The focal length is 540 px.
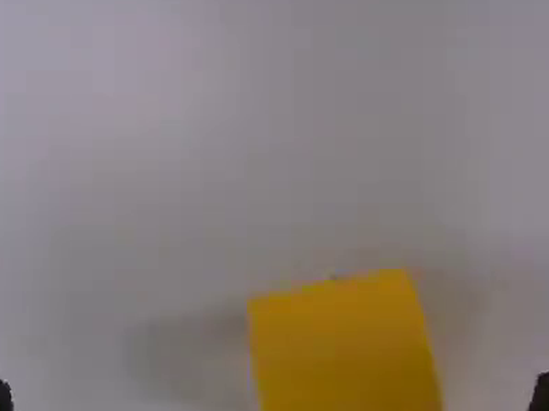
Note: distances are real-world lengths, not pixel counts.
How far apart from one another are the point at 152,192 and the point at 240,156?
0.061ft

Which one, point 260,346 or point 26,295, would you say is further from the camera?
point 26,295

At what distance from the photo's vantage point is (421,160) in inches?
3.98

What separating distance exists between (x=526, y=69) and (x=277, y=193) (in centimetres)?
5.0

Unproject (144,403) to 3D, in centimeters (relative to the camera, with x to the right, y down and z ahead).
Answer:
(-2.9, 4.5, 12.1)

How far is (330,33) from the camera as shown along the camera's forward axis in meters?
0.094

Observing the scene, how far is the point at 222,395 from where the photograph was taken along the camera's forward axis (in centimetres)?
12.0

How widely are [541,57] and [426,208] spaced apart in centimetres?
3.3

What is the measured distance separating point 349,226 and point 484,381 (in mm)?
47

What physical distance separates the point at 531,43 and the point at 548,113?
0.52 inches

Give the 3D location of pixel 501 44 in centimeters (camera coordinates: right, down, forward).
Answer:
(4.0, -2.8, 9.4)

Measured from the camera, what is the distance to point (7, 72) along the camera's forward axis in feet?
0.319

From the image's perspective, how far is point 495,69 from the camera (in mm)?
96

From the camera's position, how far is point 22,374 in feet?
0.390

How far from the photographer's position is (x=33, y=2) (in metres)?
0.093

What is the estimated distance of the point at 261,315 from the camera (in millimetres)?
96

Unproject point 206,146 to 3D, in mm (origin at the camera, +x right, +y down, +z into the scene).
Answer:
(-13, -11, 101)

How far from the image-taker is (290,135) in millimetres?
100

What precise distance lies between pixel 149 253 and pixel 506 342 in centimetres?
7.7
